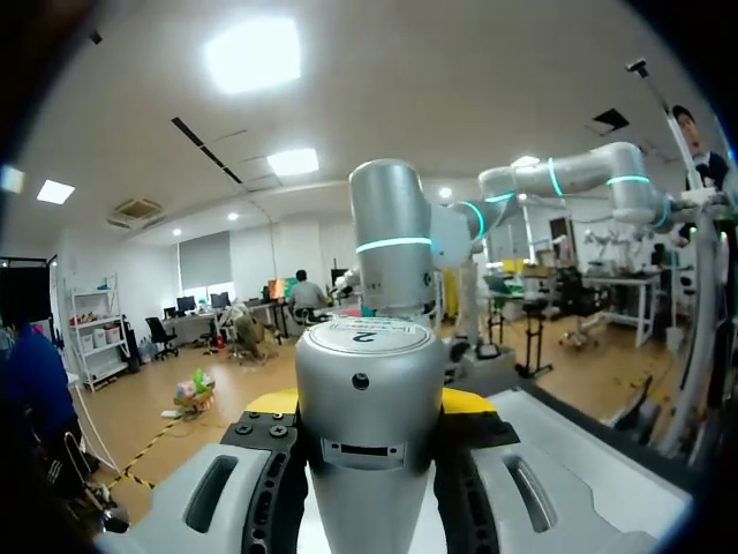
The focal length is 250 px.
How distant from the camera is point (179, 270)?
4160mm

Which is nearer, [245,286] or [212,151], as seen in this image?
[212,151]

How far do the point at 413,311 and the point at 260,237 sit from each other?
4918 mm

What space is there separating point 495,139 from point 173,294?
6.723 metres

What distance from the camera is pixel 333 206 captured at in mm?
4600

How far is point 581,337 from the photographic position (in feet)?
6.677

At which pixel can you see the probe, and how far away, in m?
[369,463], 0.064 m

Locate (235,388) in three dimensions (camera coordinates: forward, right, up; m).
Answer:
(2.291, -1.592, -1.173)

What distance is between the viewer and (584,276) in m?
2.294

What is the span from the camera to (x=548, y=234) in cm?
421.6

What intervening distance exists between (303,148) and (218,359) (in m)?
3.463

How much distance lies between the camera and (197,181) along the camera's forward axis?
2.422 m

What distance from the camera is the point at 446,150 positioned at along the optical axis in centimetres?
292.7

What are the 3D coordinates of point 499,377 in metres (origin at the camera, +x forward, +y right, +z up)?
(0.558, 0.332, -0.245)

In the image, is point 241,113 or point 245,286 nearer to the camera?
point 241,113

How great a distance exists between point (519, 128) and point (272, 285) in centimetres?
478.6

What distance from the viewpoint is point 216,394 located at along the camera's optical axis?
2.111m

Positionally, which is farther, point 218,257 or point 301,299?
point 218,257
